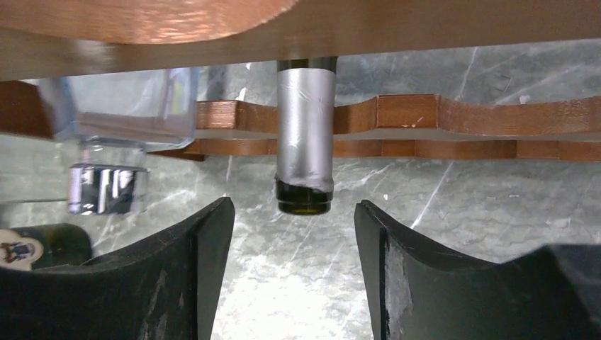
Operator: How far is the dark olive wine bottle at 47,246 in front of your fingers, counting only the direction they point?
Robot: Something like 6.0 centimetres.
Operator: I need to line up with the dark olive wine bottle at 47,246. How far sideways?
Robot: For the dark olive wine bottle at 47,246: 26.5 centimetres left.
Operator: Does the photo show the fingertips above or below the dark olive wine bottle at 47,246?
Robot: The fingertips appear above the dark olive wine bottle at 47,246 in the photo.
